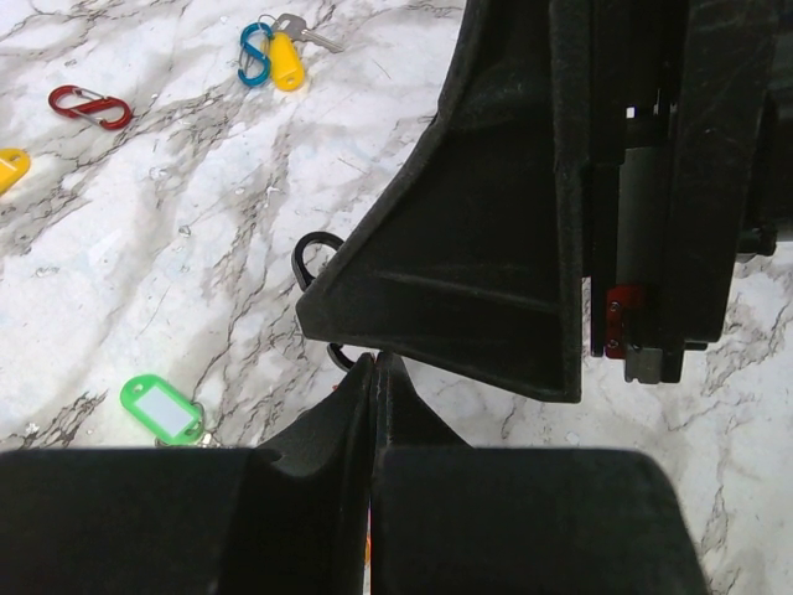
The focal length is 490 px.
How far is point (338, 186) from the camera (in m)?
0.310
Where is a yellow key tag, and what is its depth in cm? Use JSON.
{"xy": [288, 73], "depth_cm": 32.9}
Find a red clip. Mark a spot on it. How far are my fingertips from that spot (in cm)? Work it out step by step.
Where the fingertips would meet: at (377, 364), depth ~ 14.9 cm
Red clip: at (100, 102), depth ~ 30.9 cm
Ahead = object depth - fingertip depth = 30.9 - 14.9 = 16.0 cm
Right of the fingertips ~ -18.6 cm
Down from the fingertips ~ -14.8 cm
Distance = sqrt(ahead**2 + right**2 + down**2) = sqrt(16.0**2 + (-18.6)**2 + (-14.8)**2) = 28.7 cm
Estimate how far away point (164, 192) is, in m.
0.299
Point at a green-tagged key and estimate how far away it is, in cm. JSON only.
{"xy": [175, 420], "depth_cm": 25.0}
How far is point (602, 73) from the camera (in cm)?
7.0
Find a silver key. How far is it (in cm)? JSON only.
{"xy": [293, 25], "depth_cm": 34.8}
